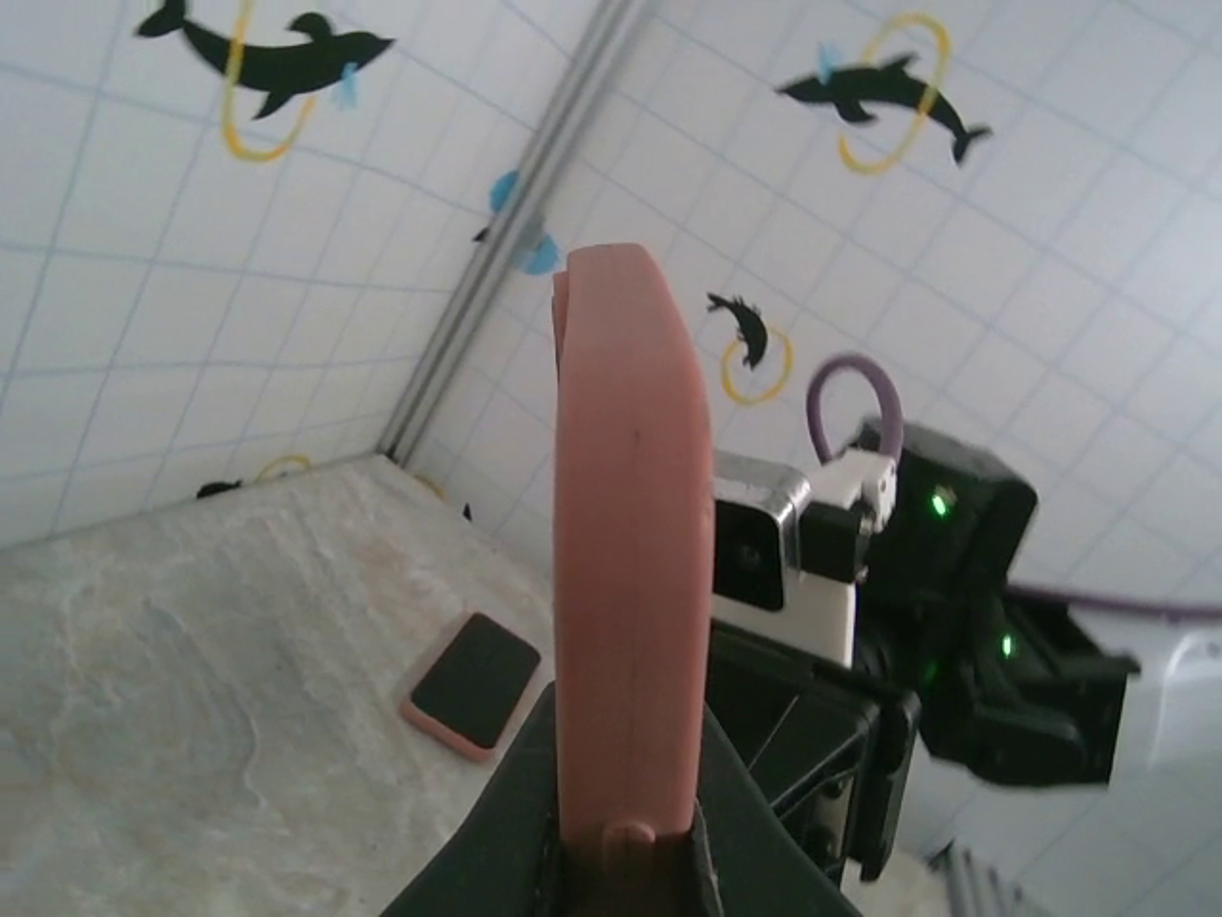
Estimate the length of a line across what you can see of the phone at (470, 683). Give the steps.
True size ~ 7.0 cm
Endpoints: (435, 661), (514, 712)
Size in pixels = sqrt((514 - 435)**2 + (712 - 661)**2) = 94 px
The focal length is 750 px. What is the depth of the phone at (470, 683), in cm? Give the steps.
Depth = focal length * true size / size in pixels = 750 * 7.0 / 94 = 55.9 cm
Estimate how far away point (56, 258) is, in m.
0.40
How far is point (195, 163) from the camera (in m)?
0.43
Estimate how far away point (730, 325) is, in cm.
74.7
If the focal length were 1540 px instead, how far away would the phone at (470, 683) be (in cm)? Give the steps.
Depth = focal length * true size / size in pixels = 1540 * 7.0 / 94 = 114.7 cm
